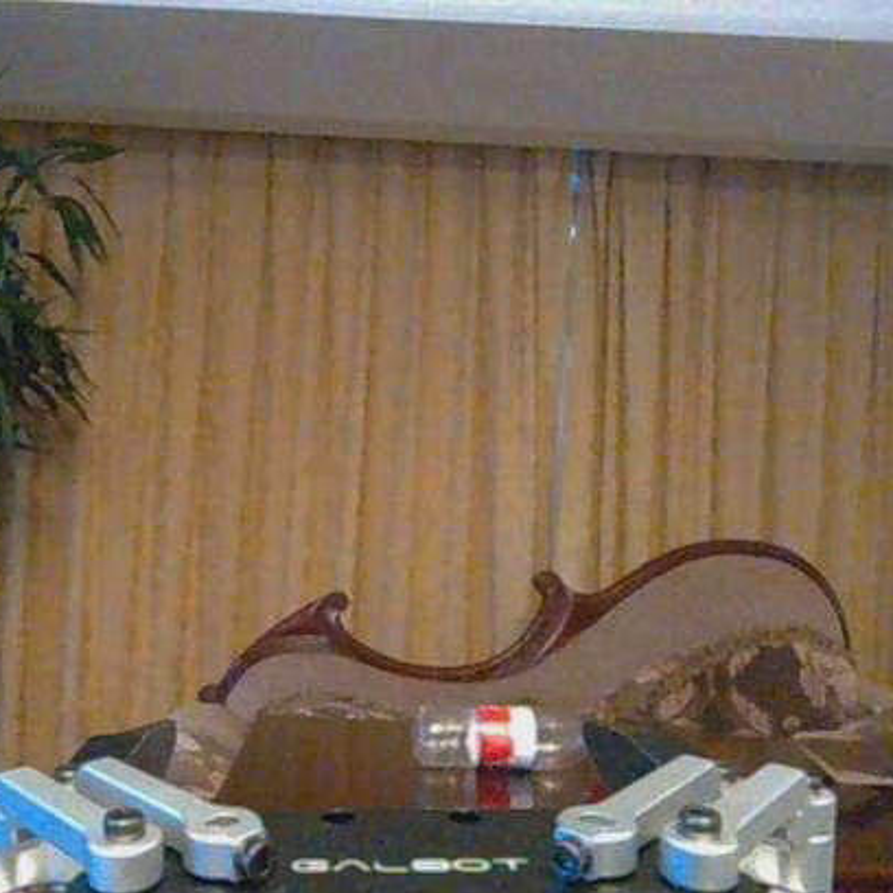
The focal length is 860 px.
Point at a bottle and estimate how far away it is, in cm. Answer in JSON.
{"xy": [462, 734], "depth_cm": 85.3}
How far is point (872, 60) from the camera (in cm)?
209.0
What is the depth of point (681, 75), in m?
2.201
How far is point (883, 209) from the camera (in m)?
2.817
